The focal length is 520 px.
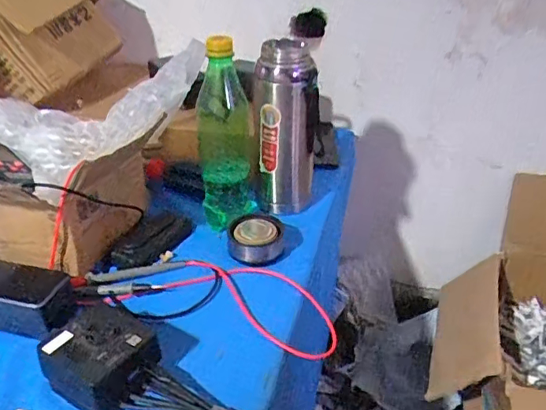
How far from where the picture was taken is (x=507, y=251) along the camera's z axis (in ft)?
3.154

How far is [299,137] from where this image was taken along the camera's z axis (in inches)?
26.65

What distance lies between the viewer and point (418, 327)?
106.5 centimetres

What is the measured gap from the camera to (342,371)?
1016mm

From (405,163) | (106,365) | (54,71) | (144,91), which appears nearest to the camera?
(106,365)

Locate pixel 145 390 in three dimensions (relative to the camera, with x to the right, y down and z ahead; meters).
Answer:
(-0.109, 0.158, 0.447)

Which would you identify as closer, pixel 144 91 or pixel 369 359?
pixel 144 91

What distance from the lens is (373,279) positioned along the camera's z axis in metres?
1.044

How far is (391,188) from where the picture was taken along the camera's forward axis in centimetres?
95.3

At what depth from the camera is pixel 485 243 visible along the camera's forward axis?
1.113m

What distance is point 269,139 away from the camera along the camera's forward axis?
654 mm

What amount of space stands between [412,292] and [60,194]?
30.61 inches

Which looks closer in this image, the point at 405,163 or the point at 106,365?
the point at 106,365

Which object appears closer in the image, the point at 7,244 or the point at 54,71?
the point at 7,244

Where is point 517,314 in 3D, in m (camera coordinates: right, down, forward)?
(0.448, 0.202, 0.962)

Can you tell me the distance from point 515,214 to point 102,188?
2.307ft

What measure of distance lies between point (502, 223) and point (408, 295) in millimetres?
248

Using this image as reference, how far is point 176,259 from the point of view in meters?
0.617

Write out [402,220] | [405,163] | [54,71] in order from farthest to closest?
1. [402,220]
2. [405,163]
3. [54,71]

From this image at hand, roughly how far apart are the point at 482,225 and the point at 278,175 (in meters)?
0.598

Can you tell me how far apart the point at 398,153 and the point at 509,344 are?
15.40 inches

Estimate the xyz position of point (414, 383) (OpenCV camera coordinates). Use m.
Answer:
(0.285, 0.359, 1.054)

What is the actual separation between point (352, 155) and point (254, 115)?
0.256 m
